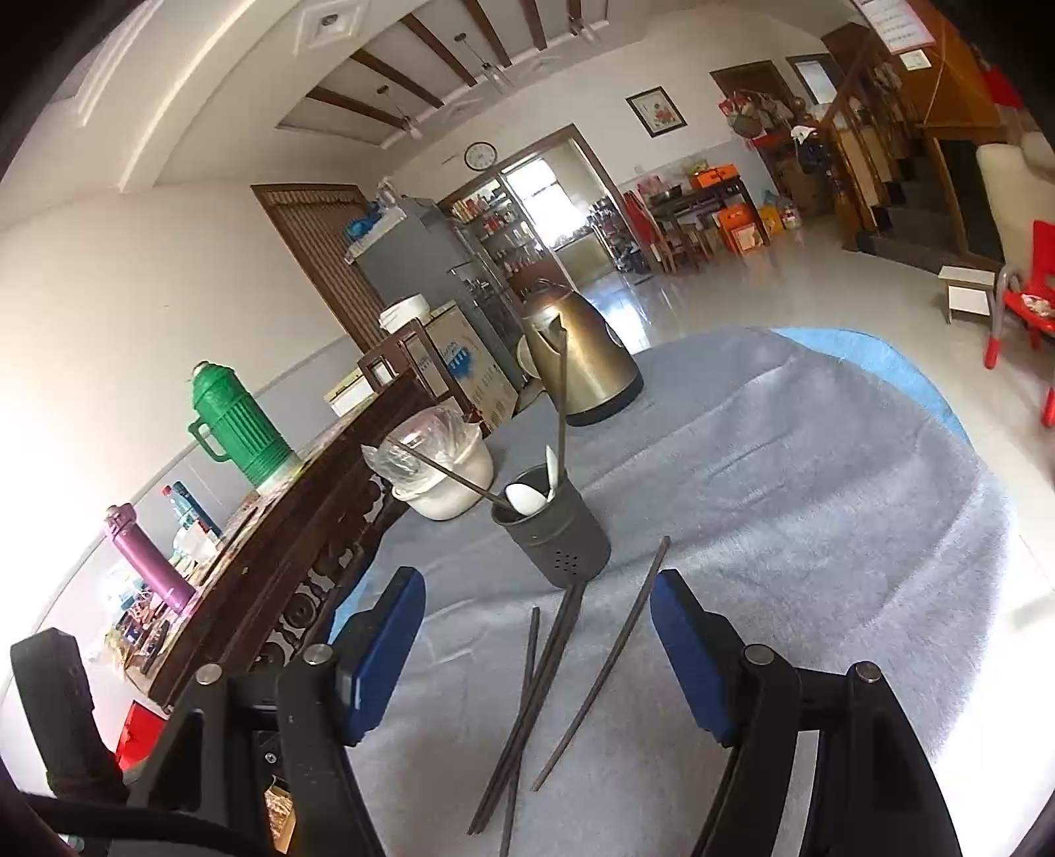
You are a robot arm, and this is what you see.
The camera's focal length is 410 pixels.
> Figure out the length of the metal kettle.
Best guess, 23.6 cm.
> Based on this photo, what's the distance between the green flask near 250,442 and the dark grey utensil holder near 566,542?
Best guess: 72.4 cm.
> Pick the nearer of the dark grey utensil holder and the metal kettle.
The dark grey utensil holder is nearer the lens.
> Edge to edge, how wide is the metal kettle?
Around 13.5 cm, I'd say.
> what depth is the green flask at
The camera is 70.4 cm from the green flask.
